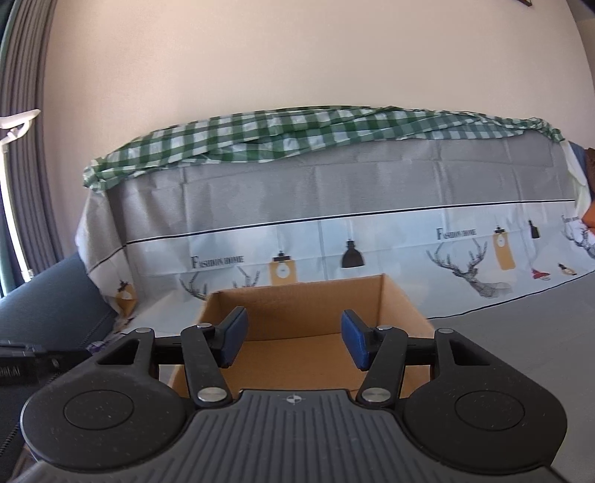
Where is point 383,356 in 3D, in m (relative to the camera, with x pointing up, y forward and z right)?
(-0.032, 0.076, 0.026)

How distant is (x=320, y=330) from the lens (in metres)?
0.450

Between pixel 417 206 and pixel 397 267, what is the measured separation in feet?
0.541

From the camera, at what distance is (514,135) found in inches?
25.32

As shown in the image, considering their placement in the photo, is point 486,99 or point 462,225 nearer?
point 462,225

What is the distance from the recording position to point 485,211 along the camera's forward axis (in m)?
0.640

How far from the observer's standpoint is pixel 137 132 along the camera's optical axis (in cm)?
73.1

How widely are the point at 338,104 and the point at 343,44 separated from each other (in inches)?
8.59

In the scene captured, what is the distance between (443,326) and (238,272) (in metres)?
0.467

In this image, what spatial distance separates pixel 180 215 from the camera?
24.79 inches

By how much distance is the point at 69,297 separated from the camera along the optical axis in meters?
0.417

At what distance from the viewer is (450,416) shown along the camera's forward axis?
4.5 cm

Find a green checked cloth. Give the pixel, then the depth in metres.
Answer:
(298, 134), 0.621 metres

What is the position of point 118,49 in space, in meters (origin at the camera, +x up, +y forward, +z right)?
(0.700, 0.632, -0.619)

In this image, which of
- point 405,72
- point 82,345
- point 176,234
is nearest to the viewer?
point 82,345

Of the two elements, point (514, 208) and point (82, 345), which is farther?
point (514, 208)

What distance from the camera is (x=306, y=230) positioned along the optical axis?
648 millimetres

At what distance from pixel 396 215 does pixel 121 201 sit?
69.4cm
